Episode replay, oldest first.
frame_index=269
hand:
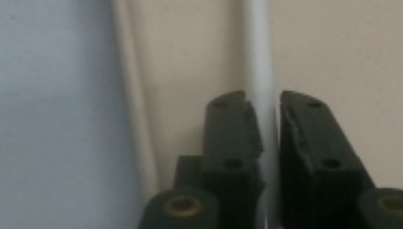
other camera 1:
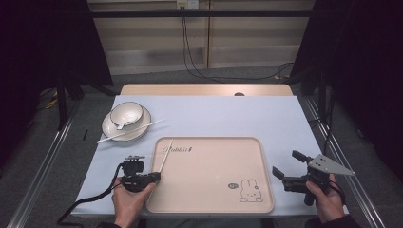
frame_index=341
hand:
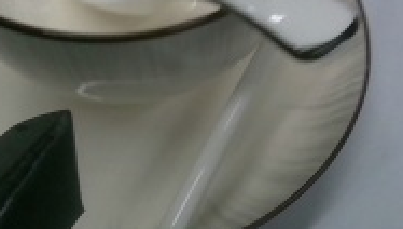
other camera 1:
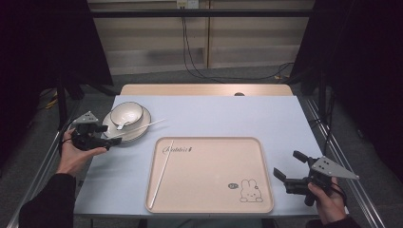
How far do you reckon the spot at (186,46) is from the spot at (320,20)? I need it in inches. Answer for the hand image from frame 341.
1.4 inches.
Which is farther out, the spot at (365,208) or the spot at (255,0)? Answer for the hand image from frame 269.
The spot at (255,0).
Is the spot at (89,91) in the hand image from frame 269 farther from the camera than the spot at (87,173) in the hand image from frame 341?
No.
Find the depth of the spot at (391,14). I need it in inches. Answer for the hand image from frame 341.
8.3 inches.
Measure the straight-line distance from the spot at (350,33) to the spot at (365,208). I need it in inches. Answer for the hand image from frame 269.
3.1 inches.
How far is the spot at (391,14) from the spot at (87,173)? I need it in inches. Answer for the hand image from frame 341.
5.9 inches.
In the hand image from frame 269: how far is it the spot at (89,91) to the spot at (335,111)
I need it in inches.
2.5 inches.
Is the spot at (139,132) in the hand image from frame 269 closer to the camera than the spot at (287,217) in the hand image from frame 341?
Yes.
